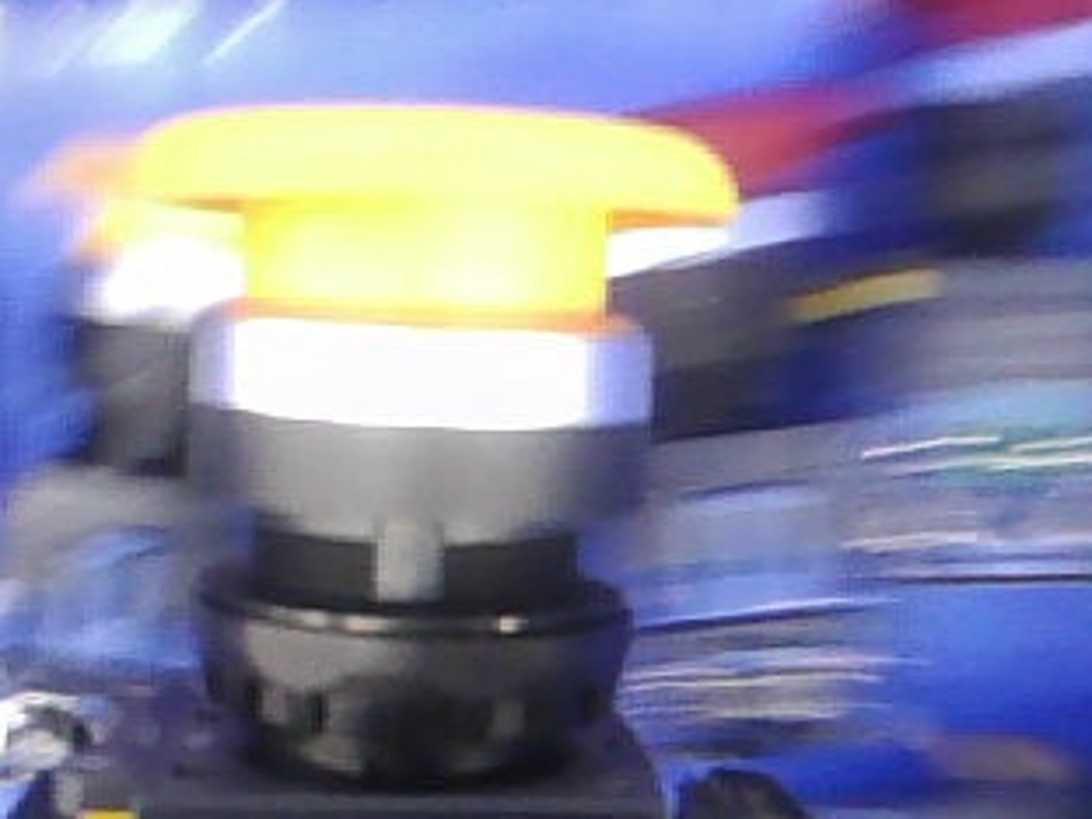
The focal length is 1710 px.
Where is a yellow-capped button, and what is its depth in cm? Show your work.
Position in the image: (383, 211)
Edge pixels: (243, 215), (729, 215)
Apparent span = 729 - 243 = 486 px
Actual span ≈ 3.0 cm
Distance = focal length · actual span / apparent span = 1710 · 3.0 / 486 = 10.6 cm
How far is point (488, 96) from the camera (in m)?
0.238
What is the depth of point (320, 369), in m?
0.100
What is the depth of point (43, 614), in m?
0.204
